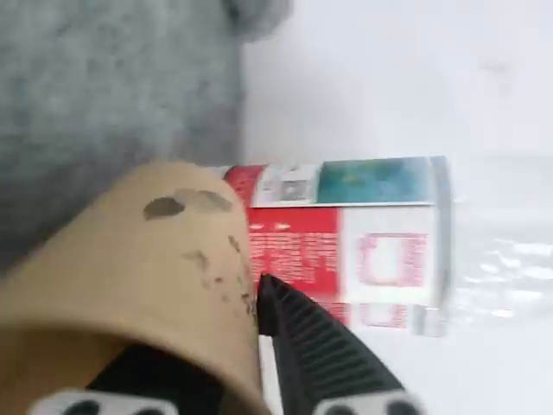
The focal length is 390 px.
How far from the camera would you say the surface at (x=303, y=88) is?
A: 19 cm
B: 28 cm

B

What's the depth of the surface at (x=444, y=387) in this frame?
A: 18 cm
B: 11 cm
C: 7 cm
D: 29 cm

D

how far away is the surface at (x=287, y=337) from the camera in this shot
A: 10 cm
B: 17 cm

A

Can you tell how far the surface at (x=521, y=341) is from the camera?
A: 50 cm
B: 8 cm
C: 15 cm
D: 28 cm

D

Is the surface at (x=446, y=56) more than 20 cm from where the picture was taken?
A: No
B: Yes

B

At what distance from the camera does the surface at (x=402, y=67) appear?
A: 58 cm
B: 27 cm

B

